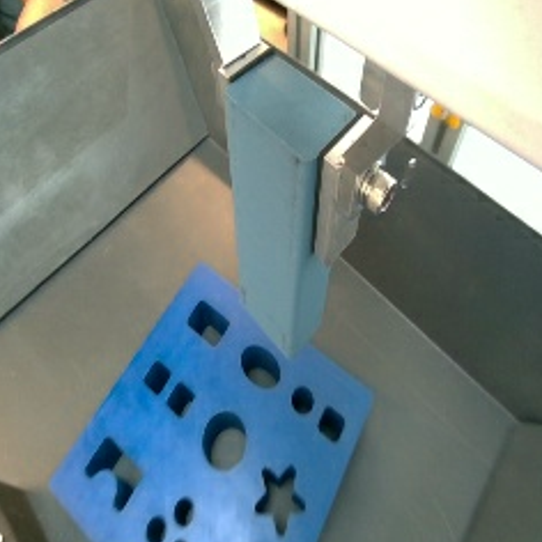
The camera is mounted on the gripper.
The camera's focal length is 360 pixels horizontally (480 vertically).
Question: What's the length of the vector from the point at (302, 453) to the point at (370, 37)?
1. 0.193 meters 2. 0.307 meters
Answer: 2

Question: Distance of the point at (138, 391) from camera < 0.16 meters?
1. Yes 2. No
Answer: 2

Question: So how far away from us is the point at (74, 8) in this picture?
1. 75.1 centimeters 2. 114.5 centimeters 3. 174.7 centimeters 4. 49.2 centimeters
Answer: 4

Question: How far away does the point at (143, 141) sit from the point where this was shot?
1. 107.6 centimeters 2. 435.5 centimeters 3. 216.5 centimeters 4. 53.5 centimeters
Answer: 4

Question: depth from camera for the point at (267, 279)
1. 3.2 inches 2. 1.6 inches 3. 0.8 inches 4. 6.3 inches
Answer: 4

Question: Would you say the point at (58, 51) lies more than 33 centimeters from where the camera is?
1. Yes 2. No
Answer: 1

